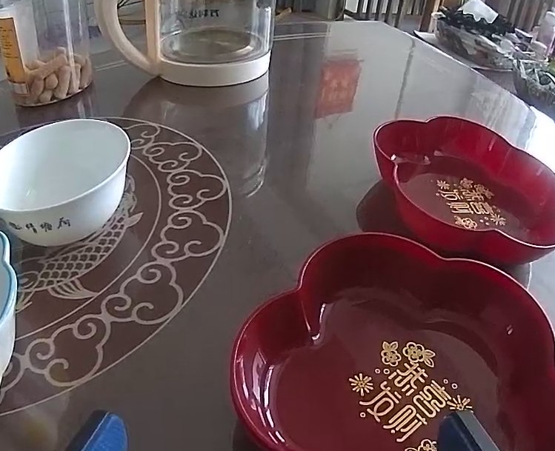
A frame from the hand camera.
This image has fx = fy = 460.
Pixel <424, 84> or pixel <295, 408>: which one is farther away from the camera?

pixel <424, 84>

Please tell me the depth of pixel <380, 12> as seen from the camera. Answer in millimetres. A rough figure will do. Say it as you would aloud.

two thousand one hundred fifty-seven millimetres

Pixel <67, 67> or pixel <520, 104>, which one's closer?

pixel <67, 67>

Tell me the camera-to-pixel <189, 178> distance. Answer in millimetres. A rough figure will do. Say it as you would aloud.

three hundred sixty-three millimetres

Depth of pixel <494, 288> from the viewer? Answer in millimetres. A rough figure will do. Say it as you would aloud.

two hundred forty-two millimetres

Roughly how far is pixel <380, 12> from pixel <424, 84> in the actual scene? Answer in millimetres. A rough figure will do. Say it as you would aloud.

one thousand eight hundred seventy-six millimetres

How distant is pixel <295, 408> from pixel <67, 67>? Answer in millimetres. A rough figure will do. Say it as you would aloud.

four hundred thirty-four millimetres

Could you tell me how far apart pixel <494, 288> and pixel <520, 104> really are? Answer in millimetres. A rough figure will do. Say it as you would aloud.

four hundred forty millimetres

